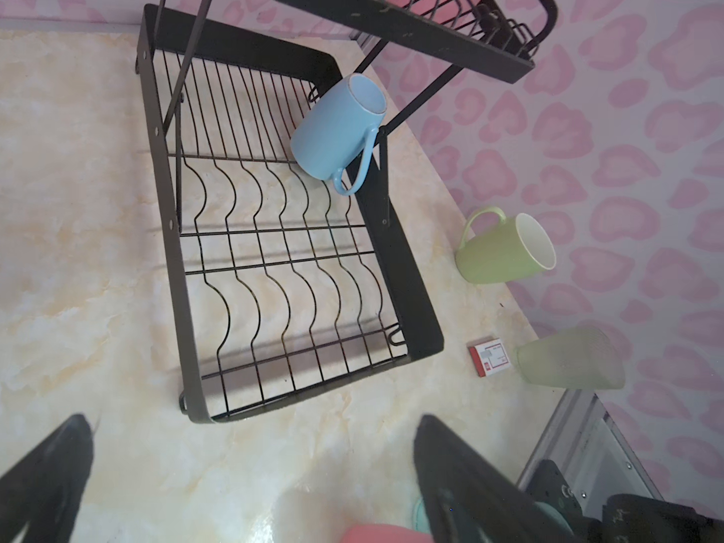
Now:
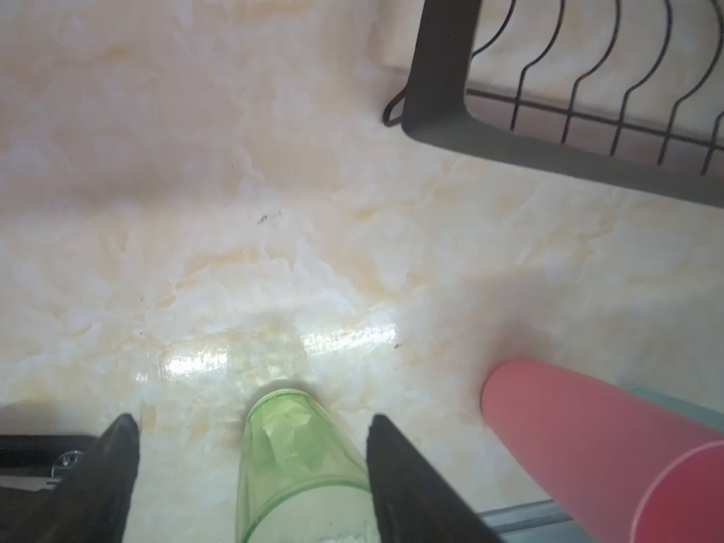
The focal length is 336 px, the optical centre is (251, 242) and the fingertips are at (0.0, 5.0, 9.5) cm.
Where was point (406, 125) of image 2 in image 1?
[191, 418]
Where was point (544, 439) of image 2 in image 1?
out of view
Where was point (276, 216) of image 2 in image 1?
[117, 536]
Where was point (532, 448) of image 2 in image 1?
out of view
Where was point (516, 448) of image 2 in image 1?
out of view
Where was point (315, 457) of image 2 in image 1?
out of view
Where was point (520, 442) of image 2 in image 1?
out of view
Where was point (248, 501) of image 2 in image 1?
out of view
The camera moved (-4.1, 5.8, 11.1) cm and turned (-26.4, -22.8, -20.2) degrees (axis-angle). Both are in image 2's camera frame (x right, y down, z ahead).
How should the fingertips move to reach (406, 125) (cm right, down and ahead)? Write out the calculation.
In image 1: (191, 418)
Lens distortion: small, but non-square pixels can throw off triangulation
Depth by eye ≈ 18.8 cm
Right of the camera ≈ 8.7 cm
Down from the camera ≈ -6.2 cm
Offset = (right, down, depth) - fingertips = (8.7, -6.2, 18.8) - (0.0, 5.0, 9.5) = (8.7, -11.2, 9.3) cm
Between the fingers? no
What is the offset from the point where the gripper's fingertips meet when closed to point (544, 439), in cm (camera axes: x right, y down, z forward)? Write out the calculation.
In image 1: out of view, so can't triangulate
Depth by eye ≈ 19.9 cm
Right of the camera ≈ 17.5 cm
Down from the camera ≈ 11.0 cm
Offset = (right, down, depth) - fingertips = (17.5, 11.0, 19.9) - (0.0, 5.0, 9.5) = (17.5, 6.0, 10.4) cm
Between the fingers? no
